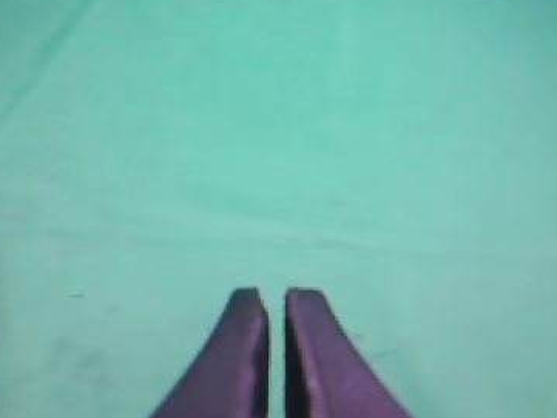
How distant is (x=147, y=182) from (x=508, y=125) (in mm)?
250

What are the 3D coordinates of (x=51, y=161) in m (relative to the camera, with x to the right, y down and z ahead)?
(-0.155, -0.033, 0.516)

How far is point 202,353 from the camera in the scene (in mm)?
96

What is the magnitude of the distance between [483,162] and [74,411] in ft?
0.95

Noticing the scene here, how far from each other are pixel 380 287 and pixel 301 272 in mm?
44

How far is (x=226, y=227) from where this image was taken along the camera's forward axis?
1.509ft

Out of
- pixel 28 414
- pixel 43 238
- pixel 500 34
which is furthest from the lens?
pixel 500 34

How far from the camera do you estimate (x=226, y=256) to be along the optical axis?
17.38 inches

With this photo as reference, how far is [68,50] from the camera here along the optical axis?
62.7 cm

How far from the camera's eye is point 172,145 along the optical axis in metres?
0.52

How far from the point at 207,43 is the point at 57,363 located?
32.0 centimetres

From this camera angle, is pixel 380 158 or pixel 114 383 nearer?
pixel 114 383

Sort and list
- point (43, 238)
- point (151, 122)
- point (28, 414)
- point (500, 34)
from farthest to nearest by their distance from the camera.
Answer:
point (500, 34) > point (151, 122) > point (43, 238) > point (28, 414)

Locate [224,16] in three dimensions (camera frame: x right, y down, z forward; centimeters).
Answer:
(-4.8, -17.2, 66.0)

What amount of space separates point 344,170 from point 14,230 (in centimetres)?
21.0

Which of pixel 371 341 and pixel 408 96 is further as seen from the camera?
pixel 408 96

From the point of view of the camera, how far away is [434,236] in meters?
0.45

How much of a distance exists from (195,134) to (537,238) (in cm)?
23.6

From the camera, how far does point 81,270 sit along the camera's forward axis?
439 mm

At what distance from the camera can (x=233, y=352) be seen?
9.5 cm

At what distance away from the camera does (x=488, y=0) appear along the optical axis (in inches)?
25.88

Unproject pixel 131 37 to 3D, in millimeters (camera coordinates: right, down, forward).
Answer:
(-126, -147, 638)

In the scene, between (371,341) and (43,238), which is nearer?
(371,341)
